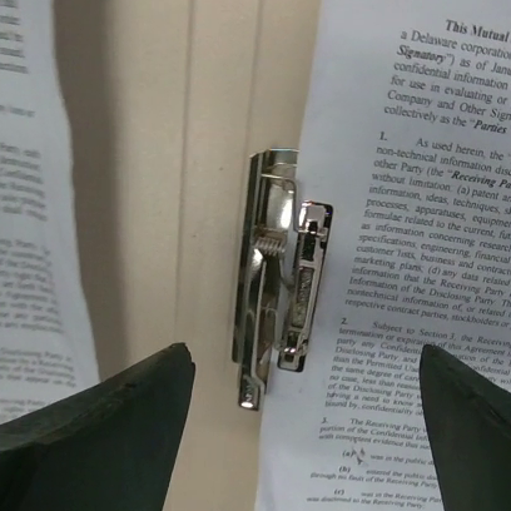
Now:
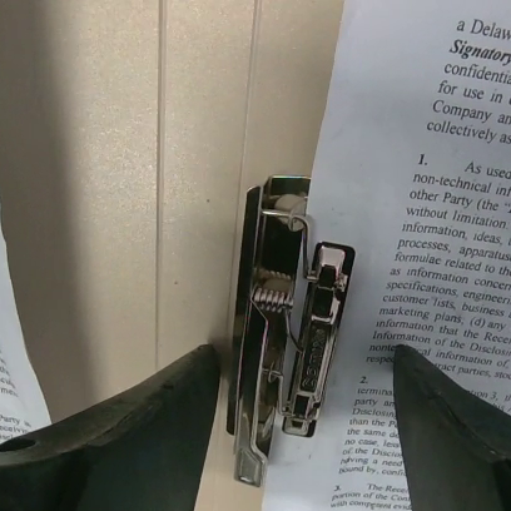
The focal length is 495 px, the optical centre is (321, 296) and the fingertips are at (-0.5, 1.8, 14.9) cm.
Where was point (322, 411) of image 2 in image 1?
[310, 348]
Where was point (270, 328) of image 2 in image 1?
[267, 271]
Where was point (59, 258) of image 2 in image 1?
[106, 213]
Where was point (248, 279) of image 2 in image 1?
[250, 230]
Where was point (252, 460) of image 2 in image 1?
[252, 385]
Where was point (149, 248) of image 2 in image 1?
[175, 205]
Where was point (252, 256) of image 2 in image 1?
[253, 210]
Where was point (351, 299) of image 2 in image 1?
[331, 249]
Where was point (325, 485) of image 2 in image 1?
[313, 417]
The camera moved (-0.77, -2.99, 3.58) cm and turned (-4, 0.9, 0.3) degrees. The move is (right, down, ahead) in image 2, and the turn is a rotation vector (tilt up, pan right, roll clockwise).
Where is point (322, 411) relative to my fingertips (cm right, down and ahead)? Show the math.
Same point in image 1: (310, 348)
Lens distortion: small
Corrected for the turn = (310, 348) rotated by (4, -0.9, -0.3) degrees = (302, 313)
Parallax in y = 313 − 411 = -98 px
Pixels from centre = 313 − 296 = 17 px
Depth = (focal length × move down − pixels from centre × move ahead) / parallax = (495 × (-2.99) − 17 × 3.58) / (-98) = (-1480.05 − 60.86) / (-98) = -1540.91 / (-98) = 15.7 cm
Right of the camera = (x − centre x) × depth / focal length = (322 − 321) × 15.7 / 495 = 0.0 cm
Down from the camera = (y − centre y) × depth / focal length = (411 − 296) × 15.7 / 495 = 3.6 cm
From the fingertips = (right, down, depth) − fingertips = (0.0, 3.6, 15.7) − (-0.5, 1.8, 14.9) = (0.5, 1.8, 0.8) cm
Between the fingers? maybe
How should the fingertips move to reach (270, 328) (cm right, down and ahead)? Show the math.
Same point in image 1: (267, 271)
Lens distortion: small
Corrected for the turn = (267, 271) rotated by (4, -0.9, -0.3) degrees = (259, 236)
Parallax in y = 236 − 328 = -92 px
Pixels from centre = 236 − 296 = -60 px
Depth = (focal length × move down − pixels from centre × move ahead) / parallax = (495 × (-2.99) − (-60) × 3.58) / (-92) = (-1480.05 − (-214.8)) / (-92) = -1265.25 / (-92) = 13.8 cm
Right of the camera = (x − centre x) × depth / focal length = (270 − 321) × 13.8 / 495 = -1.4 cm
Down from the camera = (y − centre y) × depth / focal length = (328 − 296) × 13.8 / 495 = 0.9 cm
From the fingertips = (right, down, depth) − fingertips = (-1.4, 0.9, 13.8) − (-0.5, 1.8, 14.9) = (-0.9, -0.9, -1.1) cm
Between the fingers? maybe
